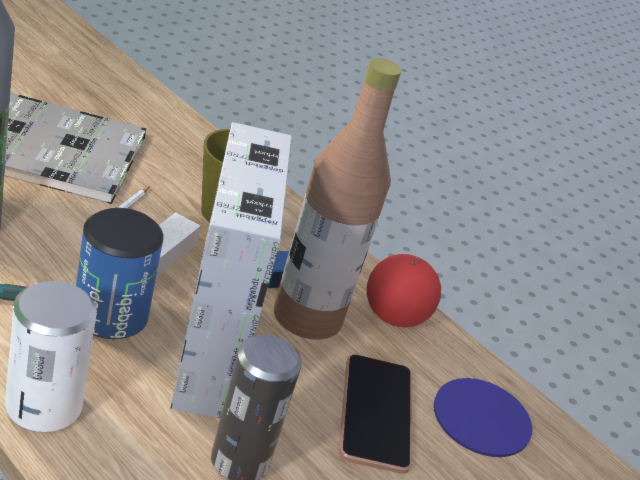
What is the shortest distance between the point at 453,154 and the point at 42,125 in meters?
2.044

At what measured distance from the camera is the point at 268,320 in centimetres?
106.8

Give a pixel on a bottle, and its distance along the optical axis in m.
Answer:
[339,215], 0.968 m

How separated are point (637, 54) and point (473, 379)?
3405 millimetres

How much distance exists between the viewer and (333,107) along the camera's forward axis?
10.443 ft

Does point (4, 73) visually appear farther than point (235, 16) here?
No

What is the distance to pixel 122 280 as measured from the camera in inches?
37.12

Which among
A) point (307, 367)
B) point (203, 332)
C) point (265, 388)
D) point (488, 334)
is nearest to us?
point (265, 388)

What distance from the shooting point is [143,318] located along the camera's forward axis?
3.264ft

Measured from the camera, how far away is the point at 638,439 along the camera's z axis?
2297 millimetres

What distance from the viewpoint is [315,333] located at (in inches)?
41.60

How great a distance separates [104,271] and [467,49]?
3.030 meters

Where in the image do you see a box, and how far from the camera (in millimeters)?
(233,265), 838 millimeters

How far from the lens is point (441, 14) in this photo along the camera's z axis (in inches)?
157.08

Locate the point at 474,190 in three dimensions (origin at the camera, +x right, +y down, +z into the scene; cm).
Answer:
(45.1, -14.4, 298.9)

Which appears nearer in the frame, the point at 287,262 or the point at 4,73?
the point at 4,73

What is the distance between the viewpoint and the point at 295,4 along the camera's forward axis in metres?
3.733

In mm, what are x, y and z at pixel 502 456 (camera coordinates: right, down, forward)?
(177, 209, 991)

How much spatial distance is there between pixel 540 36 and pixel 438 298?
318.3 centimetres
